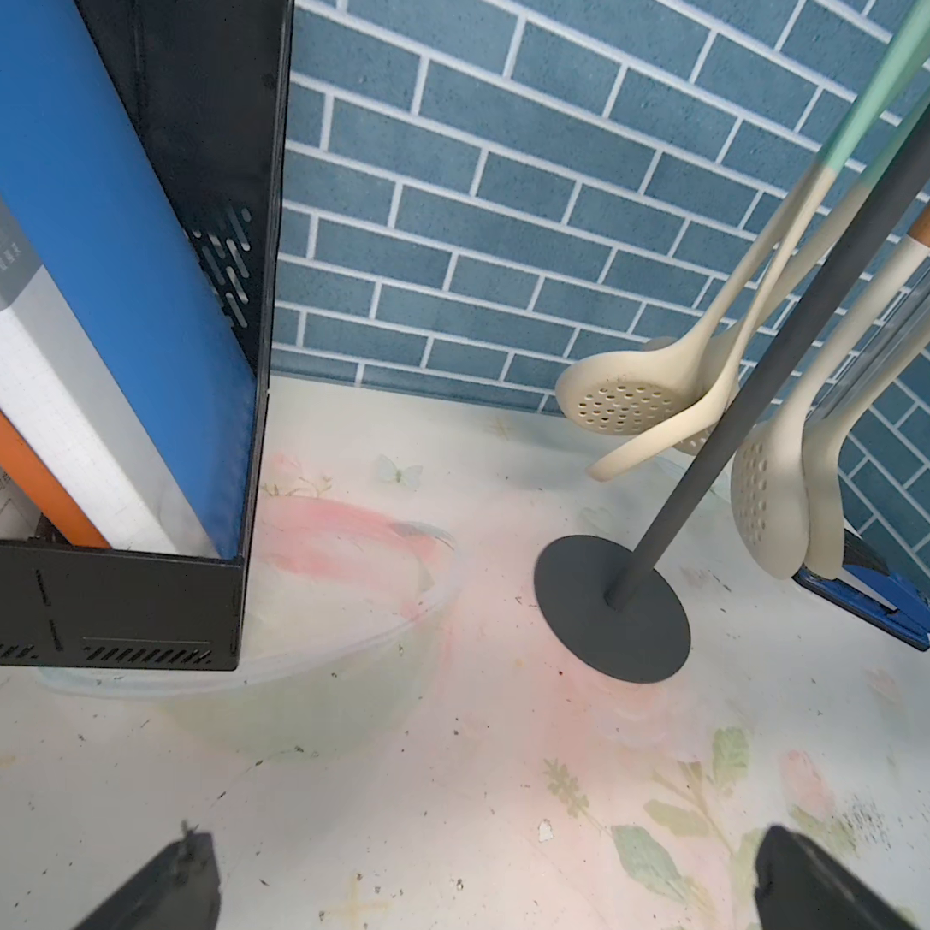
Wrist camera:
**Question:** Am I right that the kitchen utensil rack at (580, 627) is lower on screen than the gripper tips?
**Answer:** no

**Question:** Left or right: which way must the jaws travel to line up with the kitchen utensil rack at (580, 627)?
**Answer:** right

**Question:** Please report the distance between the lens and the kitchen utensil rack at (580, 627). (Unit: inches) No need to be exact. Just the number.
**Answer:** 17

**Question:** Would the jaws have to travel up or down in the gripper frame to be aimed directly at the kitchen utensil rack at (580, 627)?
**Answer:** down

